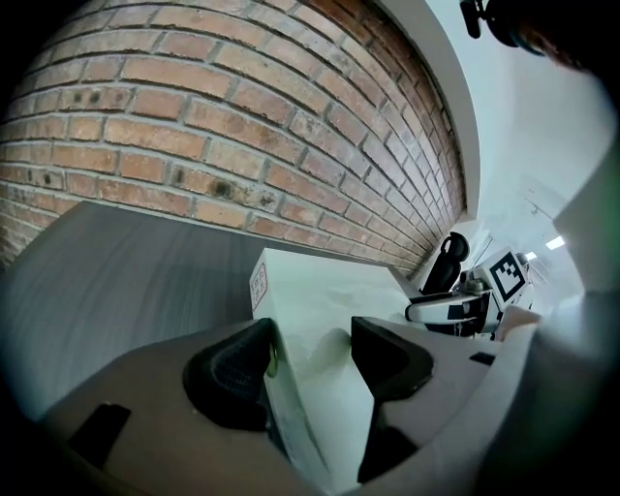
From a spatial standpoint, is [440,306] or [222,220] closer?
[440,306]

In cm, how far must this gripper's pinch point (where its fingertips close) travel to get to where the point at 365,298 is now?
4.6

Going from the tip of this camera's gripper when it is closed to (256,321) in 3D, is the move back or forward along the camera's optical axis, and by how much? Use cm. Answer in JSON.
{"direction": "back", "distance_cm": 2.6}

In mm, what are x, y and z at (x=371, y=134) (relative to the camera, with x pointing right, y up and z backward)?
(154, 286, -301)

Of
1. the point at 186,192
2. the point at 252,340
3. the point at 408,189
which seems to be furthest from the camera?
the point at 408,189

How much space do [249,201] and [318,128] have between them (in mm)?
214

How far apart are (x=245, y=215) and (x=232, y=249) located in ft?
0.28

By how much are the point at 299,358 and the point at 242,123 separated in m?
0.34

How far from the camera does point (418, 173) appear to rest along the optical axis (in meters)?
0.44

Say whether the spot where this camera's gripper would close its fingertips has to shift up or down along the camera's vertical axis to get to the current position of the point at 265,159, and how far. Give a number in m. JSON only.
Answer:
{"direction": "up", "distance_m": 0.227}

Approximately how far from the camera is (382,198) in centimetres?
44.3

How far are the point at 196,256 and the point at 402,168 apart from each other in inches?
23.55

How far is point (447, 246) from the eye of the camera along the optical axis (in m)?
0.79

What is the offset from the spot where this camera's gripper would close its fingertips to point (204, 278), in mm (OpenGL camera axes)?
(-170, 5, -83)

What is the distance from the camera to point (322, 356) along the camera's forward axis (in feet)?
0.28

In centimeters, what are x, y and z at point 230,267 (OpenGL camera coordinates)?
(-14.1, -3.7, -23.6)

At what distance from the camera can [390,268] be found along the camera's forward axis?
2.238ft

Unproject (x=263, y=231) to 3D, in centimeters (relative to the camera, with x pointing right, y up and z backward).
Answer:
(-11.4, 3.9, -34.7)

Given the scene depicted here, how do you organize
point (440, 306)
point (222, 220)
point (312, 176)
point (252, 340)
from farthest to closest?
point (312, 176), point (222, 220), point (440, 306), point (252, 340)

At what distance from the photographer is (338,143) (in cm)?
29.1

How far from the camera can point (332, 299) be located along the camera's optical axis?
11.2 cm

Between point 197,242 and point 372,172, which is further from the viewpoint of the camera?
point 372,172

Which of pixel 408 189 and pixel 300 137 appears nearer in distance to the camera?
pixel 300 137

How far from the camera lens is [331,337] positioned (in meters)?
0.10

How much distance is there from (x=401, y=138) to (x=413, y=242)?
58.8 cm

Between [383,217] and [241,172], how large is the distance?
1.548ft

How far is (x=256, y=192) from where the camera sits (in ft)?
0.95
